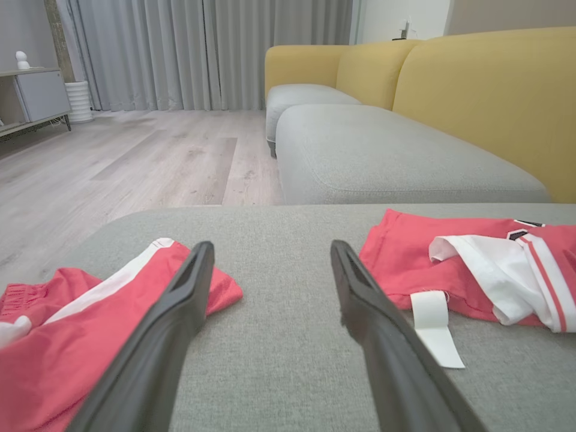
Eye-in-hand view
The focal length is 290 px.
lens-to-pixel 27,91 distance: 1.95 m
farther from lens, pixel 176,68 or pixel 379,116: pixel 176,68
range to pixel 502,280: 0.23 m
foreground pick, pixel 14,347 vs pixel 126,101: pixel 14,347
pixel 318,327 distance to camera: 0.24 m
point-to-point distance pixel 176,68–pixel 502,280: 3.83 m
